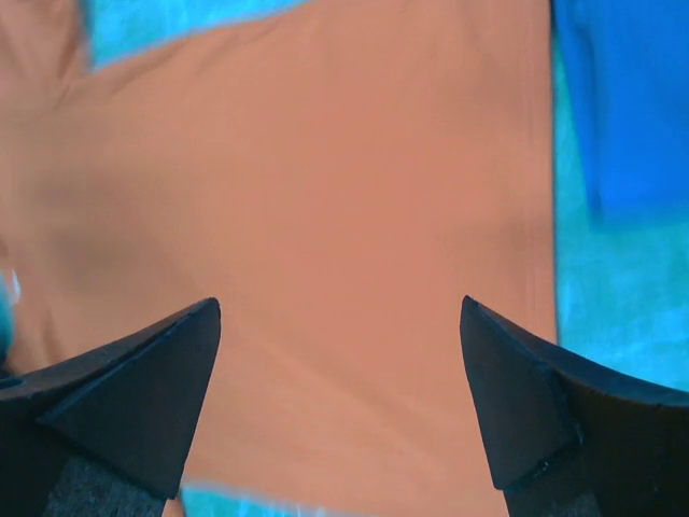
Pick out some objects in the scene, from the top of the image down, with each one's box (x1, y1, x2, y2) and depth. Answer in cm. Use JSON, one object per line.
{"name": "blue cloth", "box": [553, 0, 689, 222], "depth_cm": 24.1}
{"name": "orange cloth", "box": [0, 0, 554, 517], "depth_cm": 33.6}

